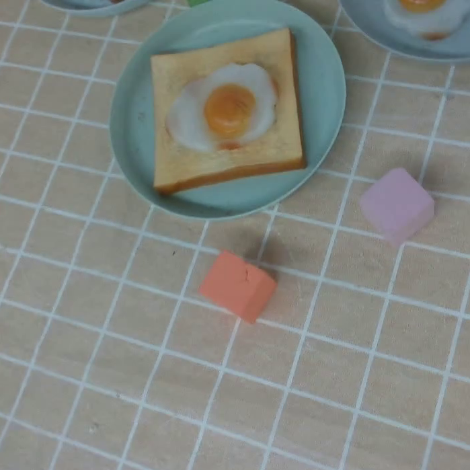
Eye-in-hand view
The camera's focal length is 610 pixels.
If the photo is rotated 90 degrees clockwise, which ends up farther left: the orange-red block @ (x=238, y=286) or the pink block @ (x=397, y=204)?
the orange-red block
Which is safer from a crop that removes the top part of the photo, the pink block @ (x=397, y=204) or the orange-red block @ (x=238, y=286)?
the orange-red block
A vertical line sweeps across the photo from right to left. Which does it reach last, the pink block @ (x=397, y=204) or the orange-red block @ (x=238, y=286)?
the orange-red block
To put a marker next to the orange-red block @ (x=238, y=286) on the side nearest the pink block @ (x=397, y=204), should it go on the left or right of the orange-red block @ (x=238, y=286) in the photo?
right
